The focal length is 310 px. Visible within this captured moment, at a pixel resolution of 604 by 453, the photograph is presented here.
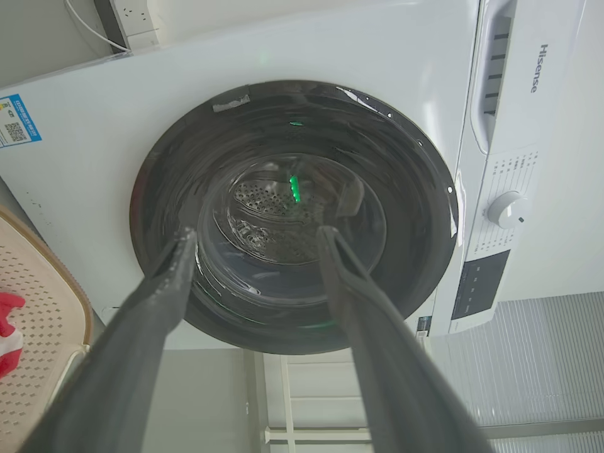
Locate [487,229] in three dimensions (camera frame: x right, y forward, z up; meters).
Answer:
(0.297, 0.530, -0.005)

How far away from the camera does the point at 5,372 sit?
0.420 m

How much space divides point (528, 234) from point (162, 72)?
67.1 centimetres

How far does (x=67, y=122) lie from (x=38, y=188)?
0.151m

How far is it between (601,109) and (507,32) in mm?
249

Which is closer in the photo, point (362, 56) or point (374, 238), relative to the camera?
point (362, 56)

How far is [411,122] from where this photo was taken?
1.272 feet

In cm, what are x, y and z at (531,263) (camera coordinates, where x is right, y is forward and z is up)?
(44.9, 65.1, -7.3)

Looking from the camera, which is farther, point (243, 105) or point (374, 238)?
point (374, 238)

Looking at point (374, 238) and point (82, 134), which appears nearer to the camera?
point (82, 134)

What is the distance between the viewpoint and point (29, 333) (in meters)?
0.461

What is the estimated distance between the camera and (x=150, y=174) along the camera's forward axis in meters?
0.412

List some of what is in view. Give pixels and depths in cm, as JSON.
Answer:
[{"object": "basket", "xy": [33, 284], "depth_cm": 43.1}]

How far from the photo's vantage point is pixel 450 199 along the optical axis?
0.441m

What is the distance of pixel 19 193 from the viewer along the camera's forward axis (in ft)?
1.549

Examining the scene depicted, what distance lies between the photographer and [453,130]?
426mm

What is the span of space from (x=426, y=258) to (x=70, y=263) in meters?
0.653

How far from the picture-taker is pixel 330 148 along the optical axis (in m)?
0.420
